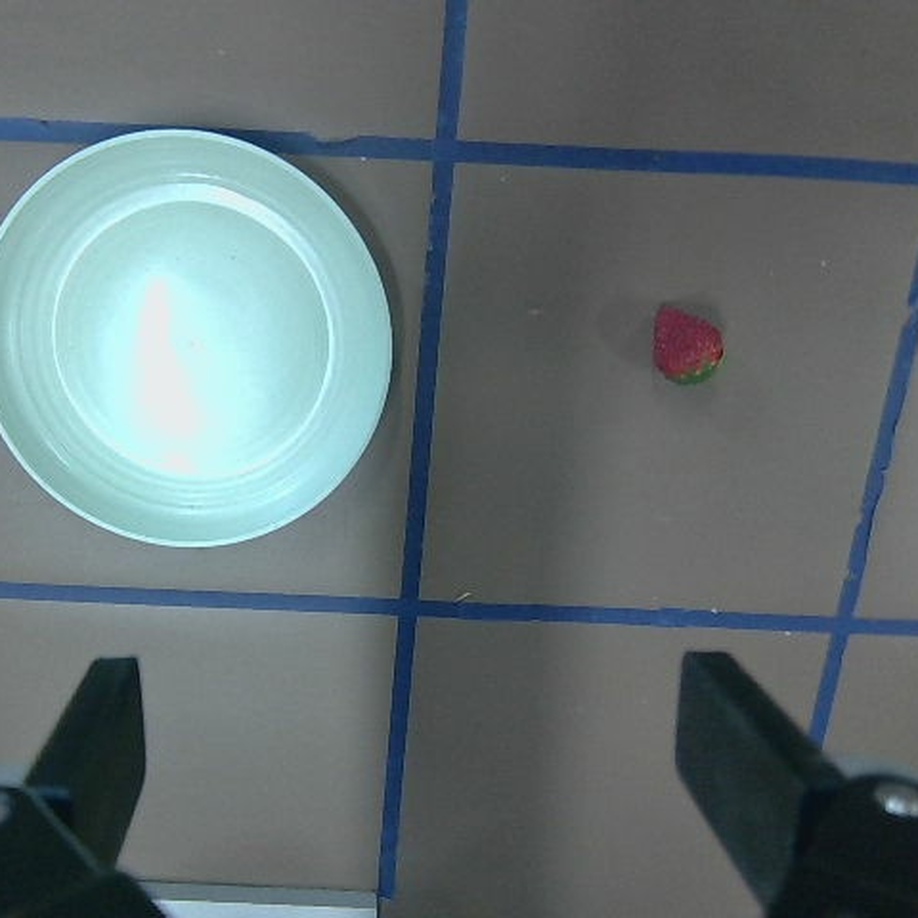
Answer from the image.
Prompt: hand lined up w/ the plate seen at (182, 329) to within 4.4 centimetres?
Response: Nope.

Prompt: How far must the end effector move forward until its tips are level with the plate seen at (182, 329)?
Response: 29.2 centimetres.

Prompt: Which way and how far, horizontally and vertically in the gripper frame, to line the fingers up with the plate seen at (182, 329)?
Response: Left 9.7 centimetres; up 4.1 centimetres.

